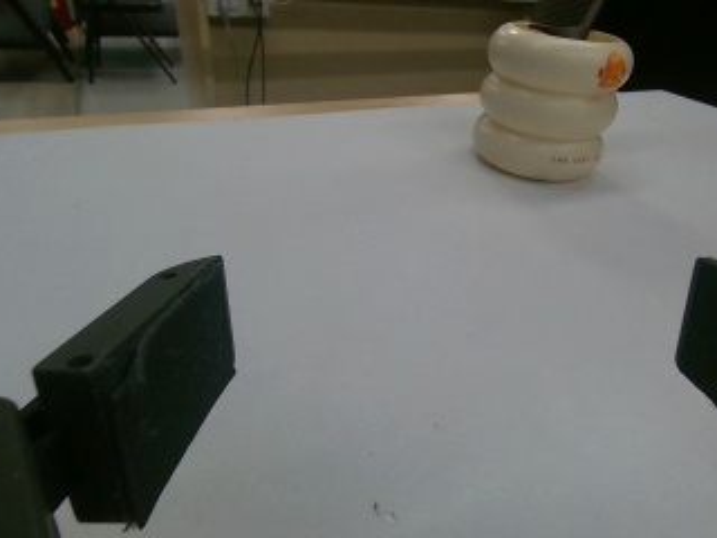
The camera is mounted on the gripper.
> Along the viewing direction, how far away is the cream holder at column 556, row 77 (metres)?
0.324 m
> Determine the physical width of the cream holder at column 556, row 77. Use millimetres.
96 mm
